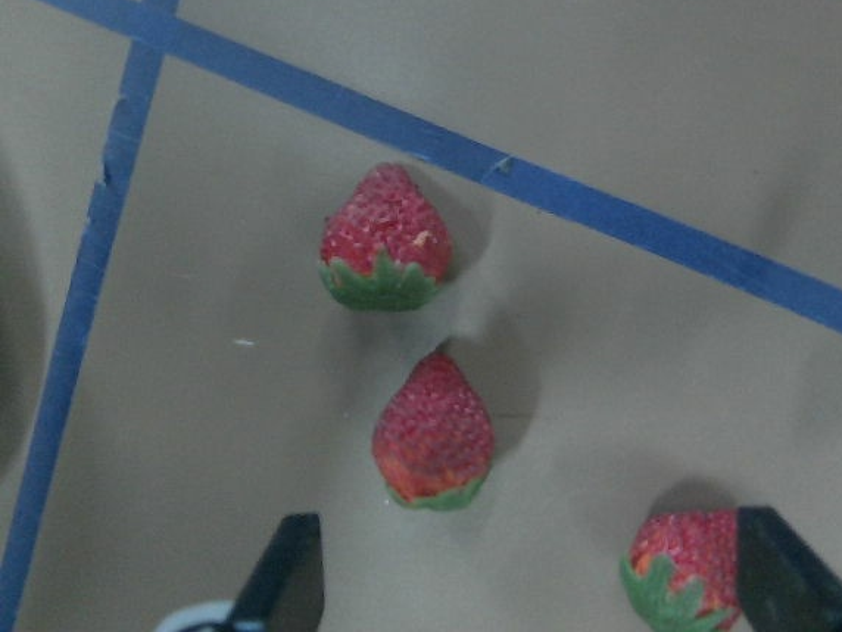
The axial distance from the jaws to the red strawberry at <433, 436> is one centimetre.
Lining my fingers up with the red strawberry at <433, 436> takes a sideways move of two centimetres left.
